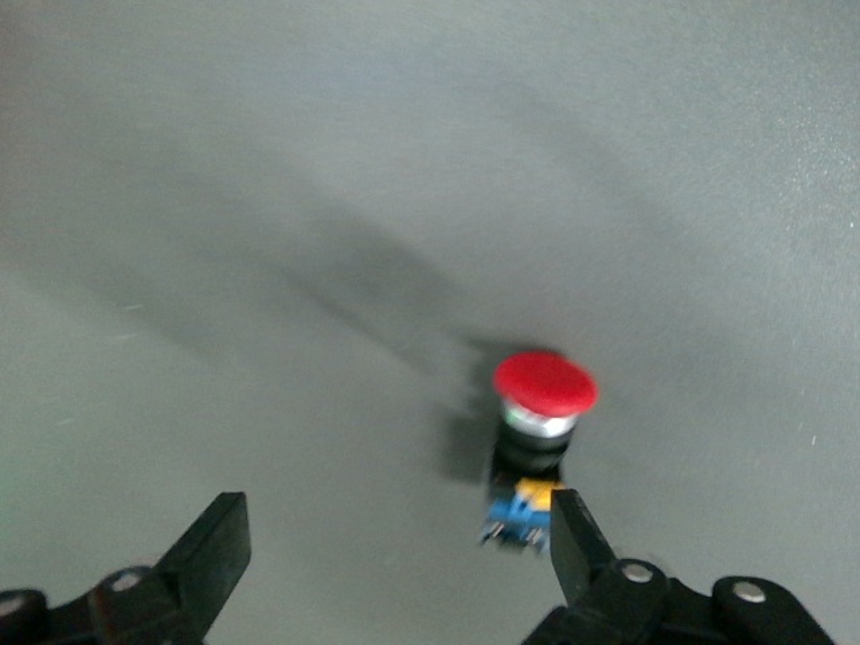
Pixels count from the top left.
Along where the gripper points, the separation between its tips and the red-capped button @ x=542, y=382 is 38 mm.
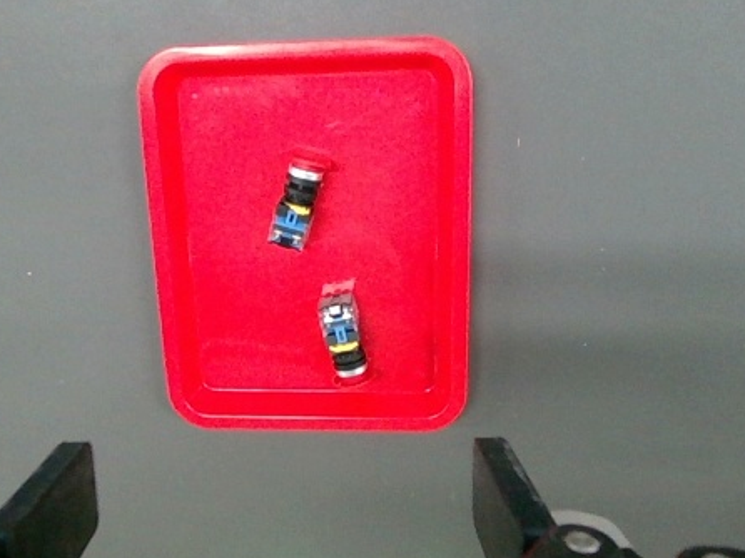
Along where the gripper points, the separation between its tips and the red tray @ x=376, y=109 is 383 mm.
